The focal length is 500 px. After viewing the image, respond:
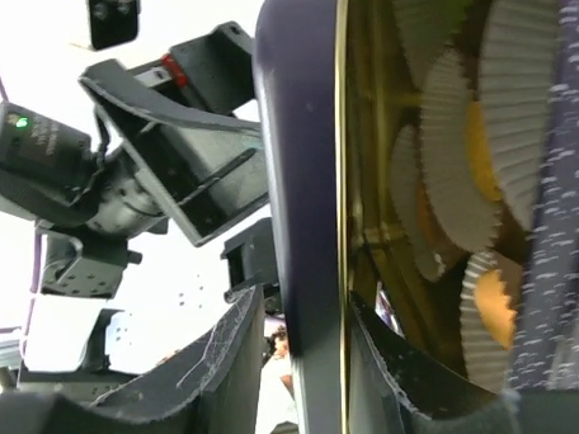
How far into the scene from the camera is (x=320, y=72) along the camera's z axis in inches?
3.91

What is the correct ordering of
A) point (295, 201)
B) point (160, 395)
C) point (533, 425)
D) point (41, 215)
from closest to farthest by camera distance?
point (533, 425)
point (160, 395)
point (295, 201)
point (41, 215)

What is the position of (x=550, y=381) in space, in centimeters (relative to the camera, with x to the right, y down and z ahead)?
(7.0, 4.4, 12.9)

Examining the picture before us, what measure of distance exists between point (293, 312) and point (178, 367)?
0.046m

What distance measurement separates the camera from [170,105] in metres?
0.242

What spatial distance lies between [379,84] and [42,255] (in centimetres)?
28.2

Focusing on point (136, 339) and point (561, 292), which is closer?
point (561, 292)

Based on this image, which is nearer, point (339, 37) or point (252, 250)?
point (339, 37)

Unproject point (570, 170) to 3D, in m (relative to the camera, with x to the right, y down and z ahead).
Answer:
(0.058, -0.010, 0.100)

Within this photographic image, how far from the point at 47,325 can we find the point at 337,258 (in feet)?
1.306

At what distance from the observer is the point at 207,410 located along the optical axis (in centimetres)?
6.2

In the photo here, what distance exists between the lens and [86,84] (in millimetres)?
237

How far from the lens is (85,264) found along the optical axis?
1.196 feet

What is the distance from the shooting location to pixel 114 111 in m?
0.240

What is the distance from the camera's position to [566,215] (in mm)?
105

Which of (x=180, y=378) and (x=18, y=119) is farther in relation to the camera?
(x=18, y=119)

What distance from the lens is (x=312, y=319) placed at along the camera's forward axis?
0.129 m

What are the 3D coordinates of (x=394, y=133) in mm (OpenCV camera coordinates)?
(57, -45, 270)

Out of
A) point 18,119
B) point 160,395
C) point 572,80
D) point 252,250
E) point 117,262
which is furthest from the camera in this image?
point 252,250

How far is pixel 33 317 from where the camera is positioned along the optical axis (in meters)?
0.429

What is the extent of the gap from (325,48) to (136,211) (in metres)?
0.262

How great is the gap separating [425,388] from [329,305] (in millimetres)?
54

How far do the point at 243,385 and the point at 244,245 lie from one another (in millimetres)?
401
